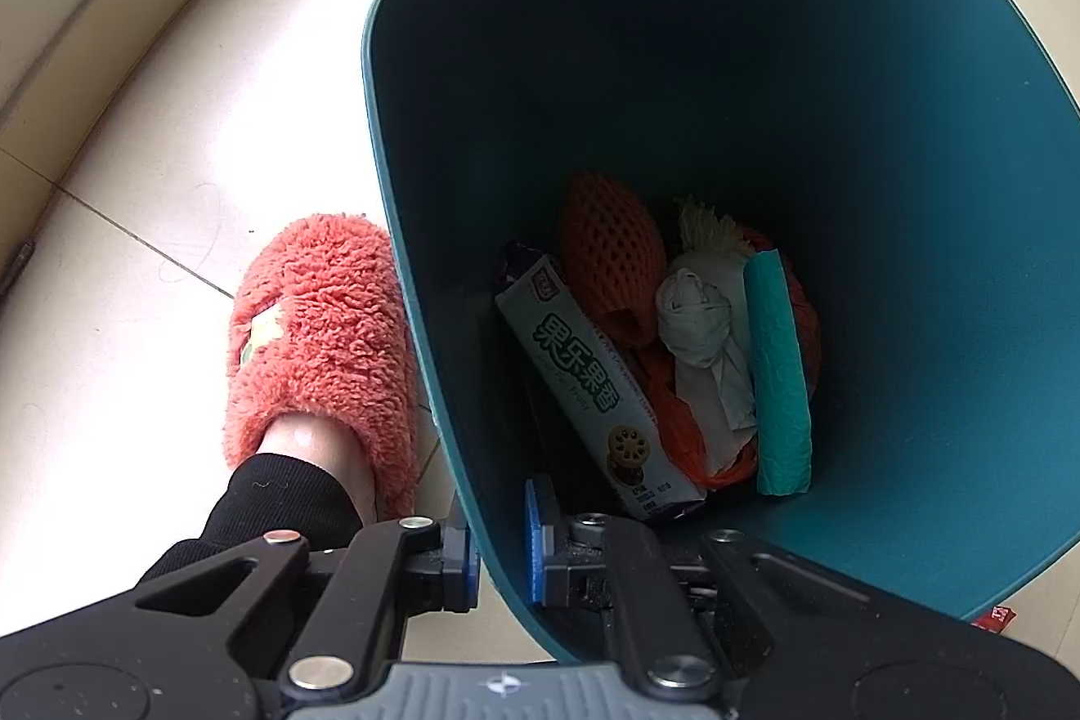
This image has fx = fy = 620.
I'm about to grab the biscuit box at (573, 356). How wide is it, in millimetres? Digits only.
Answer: 45
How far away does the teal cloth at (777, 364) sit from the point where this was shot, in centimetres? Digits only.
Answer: 32.3
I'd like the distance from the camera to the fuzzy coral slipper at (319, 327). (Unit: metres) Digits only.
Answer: 0.359
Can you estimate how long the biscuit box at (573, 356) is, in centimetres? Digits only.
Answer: 17.2
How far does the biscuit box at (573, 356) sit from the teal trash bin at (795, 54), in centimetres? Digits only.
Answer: 21.0
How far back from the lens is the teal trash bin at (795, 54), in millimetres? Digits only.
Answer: 234
